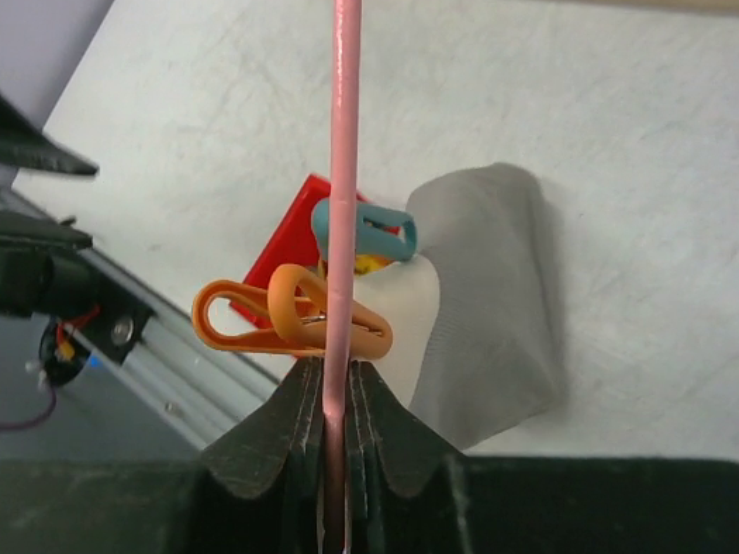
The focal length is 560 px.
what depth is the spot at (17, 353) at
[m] Roughly 0.628 m.
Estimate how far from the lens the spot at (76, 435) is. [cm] Its depth is about 55.0 cm.
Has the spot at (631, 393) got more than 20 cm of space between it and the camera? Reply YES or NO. YES.
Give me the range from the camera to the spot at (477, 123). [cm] Close to 45.8 cm.
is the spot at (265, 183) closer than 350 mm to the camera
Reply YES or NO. NO.
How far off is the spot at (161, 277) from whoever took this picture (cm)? I'd say 56.2 cm.
